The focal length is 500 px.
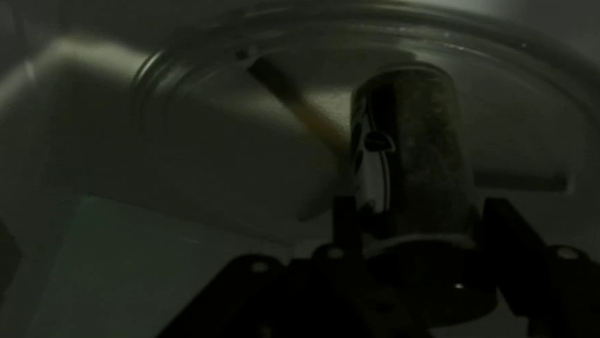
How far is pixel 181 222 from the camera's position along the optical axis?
45.0 cm

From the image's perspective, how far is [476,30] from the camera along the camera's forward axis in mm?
186

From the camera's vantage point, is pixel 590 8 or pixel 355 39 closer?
pixel 590 8

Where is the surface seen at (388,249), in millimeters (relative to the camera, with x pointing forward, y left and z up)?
(145, -26, -24)

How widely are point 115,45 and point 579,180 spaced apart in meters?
0.250

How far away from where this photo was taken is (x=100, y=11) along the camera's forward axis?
21.3 cm

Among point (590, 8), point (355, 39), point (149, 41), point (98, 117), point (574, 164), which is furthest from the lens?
point (98, 117)

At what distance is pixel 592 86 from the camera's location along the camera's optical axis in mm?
200

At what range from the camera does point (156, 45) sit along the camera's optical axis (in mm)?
227

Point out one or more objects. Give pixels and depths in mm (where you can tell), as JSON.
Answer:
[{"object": "spice bottle", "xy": [410, 146], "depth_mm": 163}, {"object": "dark cap", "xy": [437, 294], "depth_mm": 142}, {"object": "glass turntable", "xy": [540, 125]}]

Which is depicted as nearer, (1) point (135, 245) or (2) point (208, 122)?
(2) point (208, 122)

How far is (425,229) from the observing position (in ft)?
0.471

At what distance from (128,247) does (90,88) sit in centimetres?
20.8

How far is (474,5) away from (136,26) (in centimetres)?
13.9

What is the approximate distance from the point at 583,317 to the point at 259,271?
6.7cm

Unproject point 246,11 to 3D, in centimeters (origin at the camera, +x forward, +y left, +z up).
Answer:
(19.8, 2.1, 6.2)

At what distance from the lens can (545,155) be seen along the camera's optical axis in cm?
25.4

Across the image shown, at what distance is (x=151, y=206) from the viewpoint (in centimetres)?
42.9
